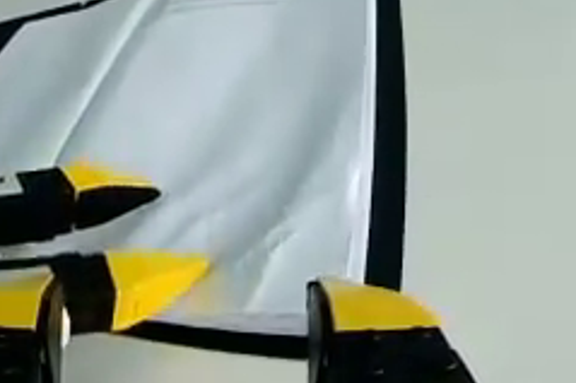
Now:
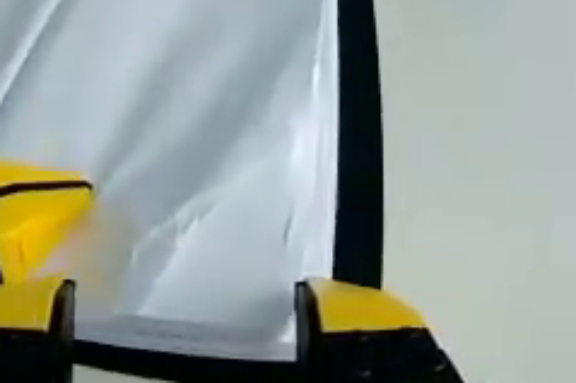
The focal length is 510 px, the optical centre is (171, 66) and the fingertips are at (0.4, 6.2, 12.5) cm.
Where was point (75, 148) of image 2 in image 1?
[150, 162]
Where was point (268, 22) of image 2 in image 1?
[320, 78]
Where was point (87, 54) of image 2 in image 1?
[159, 88]
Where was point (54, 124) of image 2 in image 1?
[130, 141]
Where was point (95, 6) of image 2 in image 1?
[162, 46]
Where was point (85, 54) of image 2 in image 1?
[157, 88]
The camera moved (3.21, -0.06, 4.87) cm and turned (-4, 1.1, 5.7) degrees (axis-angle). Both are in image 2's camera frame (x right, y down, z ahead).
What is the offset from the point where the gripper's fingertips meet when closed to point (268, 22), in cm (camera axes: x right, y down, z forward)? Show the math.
In image 1: (320, 78)
Lens distortion: too large to triangulate
Depth by eye: about 22.5 cm
Right of the camera = (x - centre x) * depth / focal length = (268 - 171) * 22.5 / 510 = 4.3 cm
Down from the camera = (y - centre y) * depth / focal length = (22 - 66) * 22.5 / 510 = -1.9 cm
Offset = (right, down, depth) - fingertips = (4.3, -1.9, 22.5) - (0.4, 6.2, 12.5) = (3.9, -8.1, 10.0) cm
Between the fingers? no
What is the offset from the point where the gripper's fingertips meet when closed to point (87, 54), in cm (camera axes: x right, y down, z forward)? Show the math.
In image 1: (159, 88)
Lens distortion: small
With the camera's turn undone = (159, 88) rotated by (4, -1.1, -5.7) degrees = (150, 54)
Shift in x = 150 - 87 = 63 px
Pixels from centre = 150 - 171 = -21 px
Depth = (focal length * move right - pixels from centre * move ahead) / shift = (510 * 3.21 - (-21) * 4.87) / 63 = (1637.1 - (-102.27)) / 63 = 1739.37 / 63 = 27.6 cm
Right of the camera = (x - centre x) * depth / focal length = (87 - 171) * 27.6 / 510 = -4.5 cm
Down from the camera = (y - centre y) * depth / focal length = (54 - 66) * 27.6 / 510 = -0.6 cm
Offset = (right, down, depth) - fingertips = (-4.5, -0.6, 27.6) - (0.4, 6.2, 12.5) = (-4.9, -6.8, 15.1) cm
Between the fingers? no
